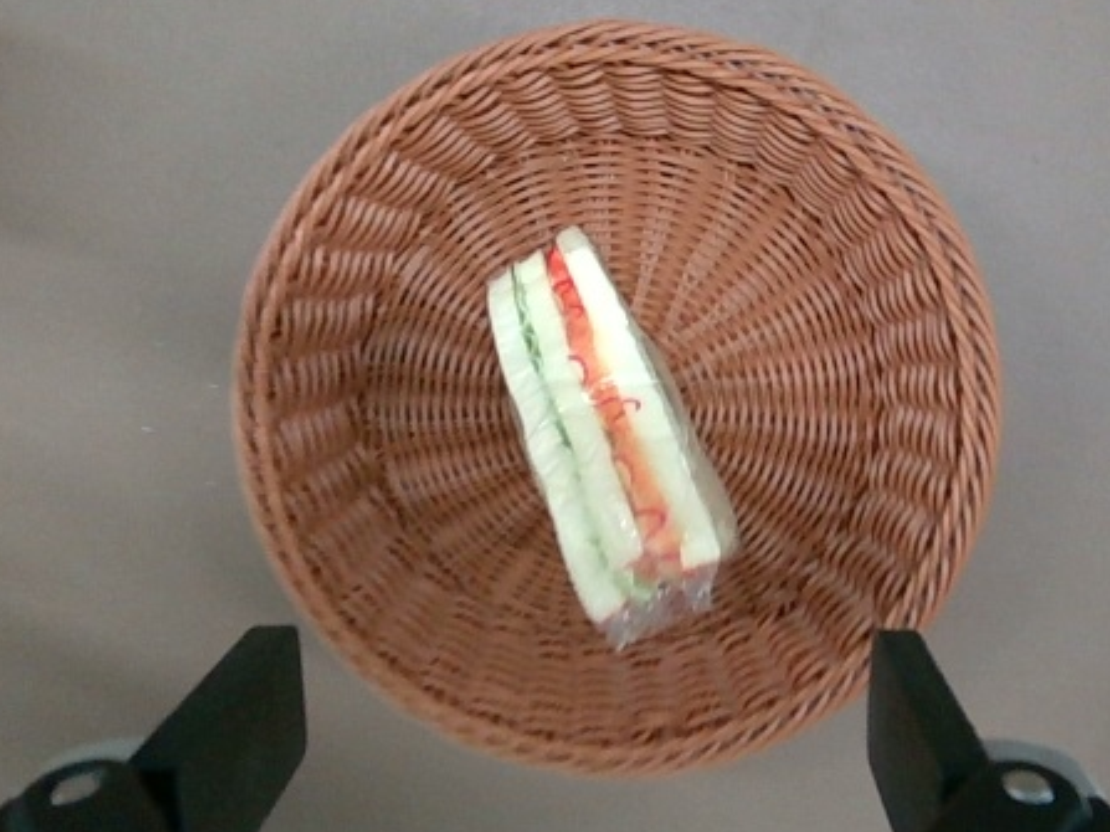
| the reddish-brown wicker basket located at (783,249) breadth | 28.9 cm. |
